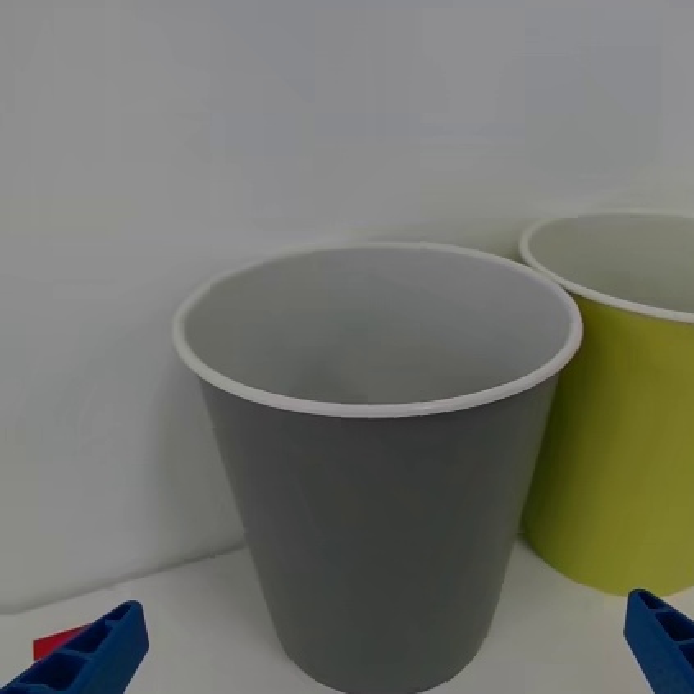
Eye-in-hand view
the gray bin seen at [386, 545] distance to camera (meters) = 0.315
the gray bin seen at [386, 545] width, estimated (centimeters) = 17.9
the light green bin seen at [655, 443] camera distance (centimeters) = 38.3
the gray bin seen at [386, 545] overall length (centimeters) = 26.5
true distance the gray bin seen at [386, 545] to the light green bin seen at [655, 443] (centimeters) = 18.0
